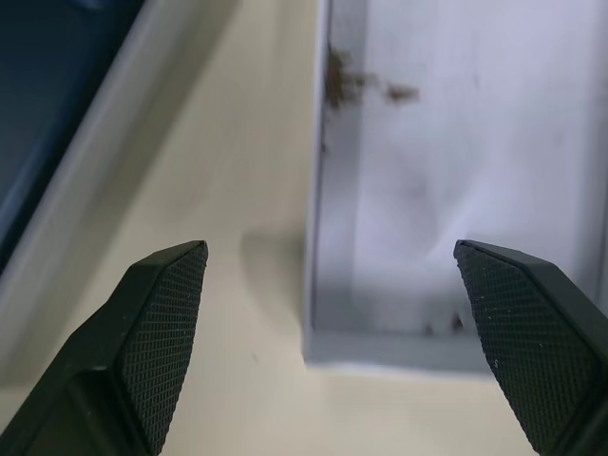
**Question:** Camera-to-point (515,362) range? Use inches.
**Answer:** That's 2.9 inches.

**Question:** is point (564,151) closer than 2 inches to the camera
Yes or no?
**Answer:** no

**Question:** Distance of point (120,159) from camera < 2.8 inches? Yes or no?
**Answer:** no

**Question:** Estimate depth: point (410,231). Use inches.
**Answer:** I'd say 4.8 inches.

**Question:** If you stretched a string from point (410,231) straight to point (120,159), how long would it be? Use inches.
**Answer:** Approximately 3.8 inches.

